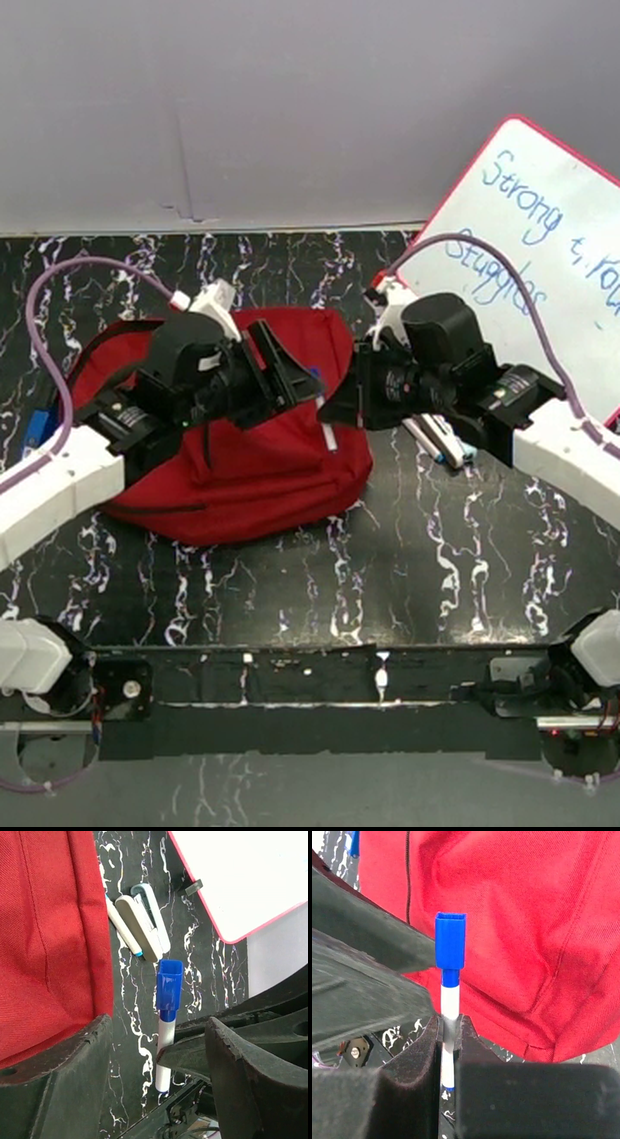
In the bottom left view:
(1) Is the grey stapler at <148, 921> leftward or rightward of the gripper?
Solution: left
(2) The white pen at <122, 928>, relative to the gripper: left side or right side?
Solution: left
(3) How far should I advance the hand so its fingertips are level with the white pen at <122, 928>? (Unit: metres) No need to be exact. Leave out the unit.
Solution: 0.22
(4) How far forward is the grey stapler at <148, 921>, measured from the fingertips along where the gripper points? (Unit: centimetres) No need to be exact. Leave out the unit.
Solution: 24
